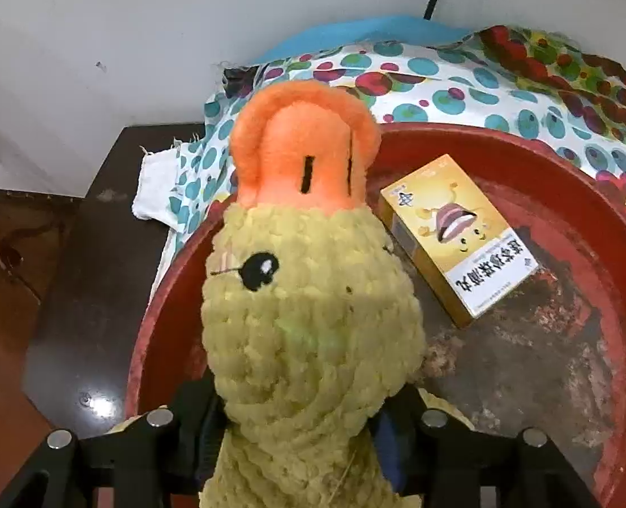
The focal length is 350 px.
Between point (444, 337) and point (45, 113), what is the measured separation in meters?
0.806

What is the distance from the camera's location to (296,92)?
0.094 m

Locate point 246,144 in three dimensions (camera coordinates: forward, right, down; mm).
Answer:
(94, -19, -31)

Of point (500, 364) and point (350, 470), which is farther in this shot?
point (500, 364)

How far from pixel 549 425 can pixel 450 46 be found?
28.3cm

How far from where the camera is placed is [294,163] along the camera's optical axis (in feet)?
0.302

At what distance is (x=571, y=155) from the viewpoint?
0.209 metres

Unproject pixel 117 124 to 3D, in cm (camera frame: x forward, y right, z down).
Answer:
(53.4, -35.6, -24.2)

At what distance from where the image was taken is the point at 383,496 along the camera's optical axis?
8.7cm

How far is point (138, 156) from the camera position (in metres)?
0.484

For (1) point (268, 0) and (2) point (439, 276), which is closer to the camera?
(2) point (439, 276)

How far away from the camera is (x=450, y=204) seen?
176 millimetres

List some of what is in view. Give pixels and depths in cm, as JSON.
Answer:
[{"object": "round red basin", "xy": [527, 162], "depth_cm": 18.1}, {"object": "yellow-green plush duck", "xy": [306, 320], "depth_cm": 7.6}, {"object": "yellow carton", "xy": [458, 235], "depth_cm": 16.9}]

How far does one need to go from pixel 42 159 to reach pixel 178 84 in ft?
2.202

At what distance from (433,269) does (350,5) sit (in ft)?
0.855

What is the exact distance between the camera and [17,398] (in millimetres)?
828

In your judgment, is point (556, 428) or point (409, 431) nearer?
point (409, 431)

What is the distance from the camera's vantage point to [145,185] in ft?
1.467
